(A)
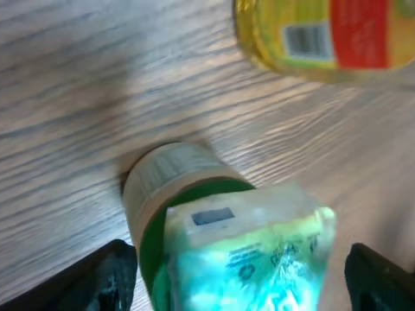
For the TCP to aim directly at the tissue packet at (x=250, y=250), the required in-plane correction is 0.4 centimeters right and 1.6 centimeters up.
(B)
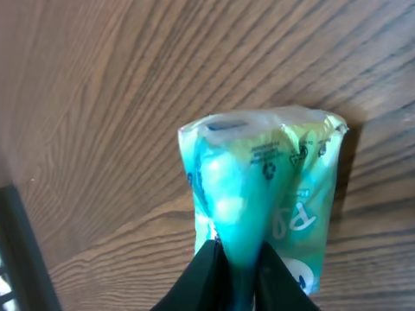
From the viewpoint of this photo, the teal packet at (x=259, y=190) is 7.7 centimeters away.
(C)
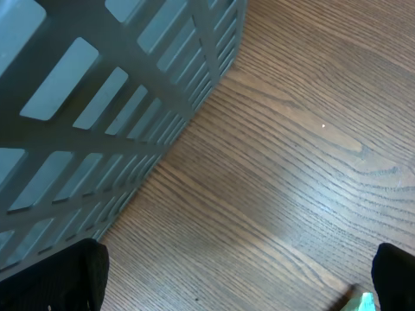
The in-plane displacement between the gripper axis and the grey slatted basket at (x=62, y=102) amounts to 6.0 centimeters left and 4.6 centimeters up.
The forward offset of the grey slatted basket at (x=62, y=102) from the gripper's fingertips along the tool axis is 2.5 centimeters.
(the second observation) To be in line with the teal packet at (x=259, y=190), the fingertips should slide 0.7 centimeters right.
